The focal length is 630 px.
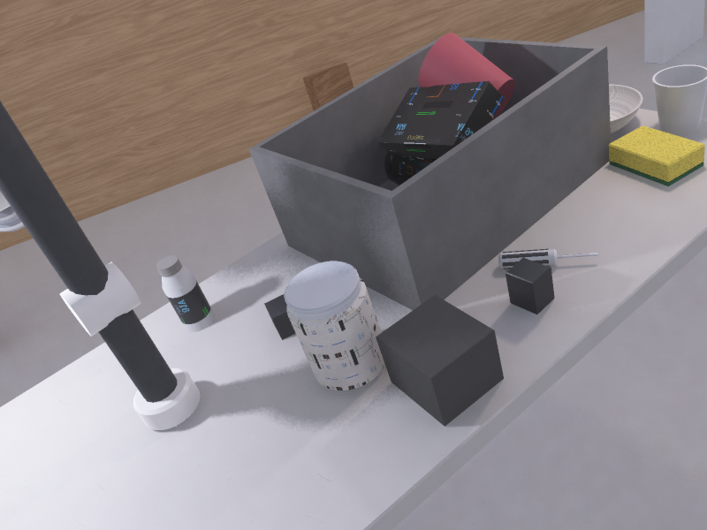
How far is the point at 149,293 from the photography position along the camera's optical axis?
2812 mm

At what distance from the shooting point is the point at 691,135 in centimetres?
91.1

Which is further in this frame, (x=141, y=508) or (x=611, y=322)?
(x=611, y=322)

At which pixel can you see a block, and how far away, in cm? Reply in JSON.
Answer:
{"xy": [530, 285], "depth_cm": 68.5}

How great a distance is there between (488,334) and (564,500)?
111.5cm

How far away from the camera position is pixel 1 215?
0.726 m

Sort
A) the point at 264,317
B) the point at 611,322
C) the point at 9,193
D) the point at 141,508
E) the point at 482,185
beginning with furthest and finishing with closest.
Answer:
the point at 264,317 > the point at 482,185 > the point at 611,322 > the point at 141,508 > the point at 9,193

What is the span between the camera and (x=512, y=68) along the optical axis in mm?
951

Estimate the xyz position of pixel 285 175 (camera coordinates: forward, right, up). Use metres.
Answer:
(0.834, -0.091, 0.120)

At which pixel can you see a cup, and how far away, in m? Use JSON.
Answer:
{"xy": [462, 68], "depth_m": 0.869}

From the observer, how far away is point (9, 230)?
792 mm

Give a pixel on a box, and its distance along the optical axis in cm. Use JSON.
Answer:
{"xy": [439, 118], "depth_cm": 84.8}

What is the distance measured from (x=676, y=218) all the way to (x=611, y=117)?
0.964 ft

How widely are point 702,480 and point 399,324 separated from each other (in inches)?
47.58

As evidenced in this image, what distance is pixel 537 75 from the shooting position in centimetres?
92.2

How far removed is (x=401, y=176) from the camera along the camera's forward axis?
3.123 feet

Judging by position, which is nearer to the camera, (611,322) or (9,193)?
(9,193)

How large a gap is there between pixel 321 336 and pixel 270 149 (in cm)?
35.2

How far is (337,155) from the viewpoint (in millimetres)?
965

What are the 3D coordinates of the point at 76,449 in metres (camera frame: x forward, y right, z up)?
(0.738, -0.327, -0.218)
